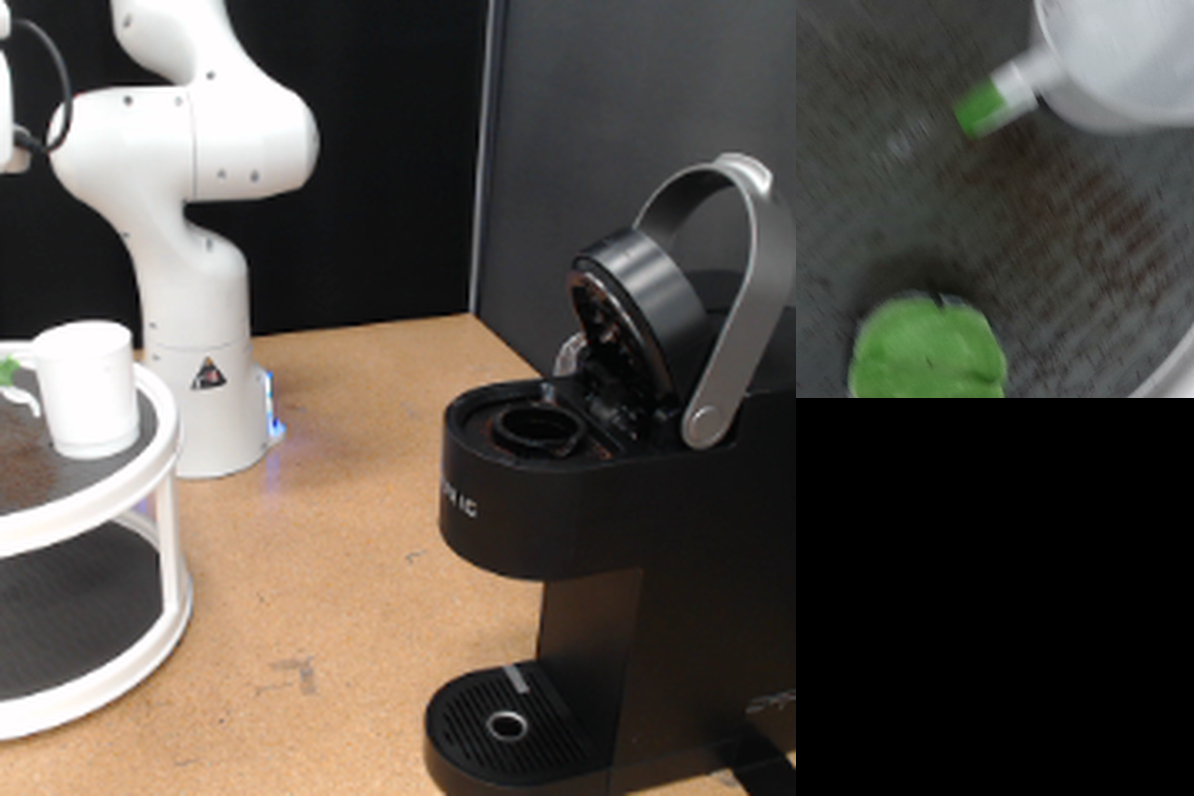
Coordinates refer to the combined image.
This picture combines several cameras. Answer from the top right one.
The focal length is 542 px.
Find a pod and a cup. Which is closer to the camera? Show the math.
Pod: pixel (928, 354), depth ≈ 18.0 cm
Cup: pixel (1123, 43), depth ≈ 20.3 cm
Depths: 18.0 < 20.3
Closer: pod
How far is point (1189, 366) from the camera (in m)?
0.20
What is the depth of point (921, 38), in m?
0.22
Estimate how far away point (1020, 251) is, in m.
0.21
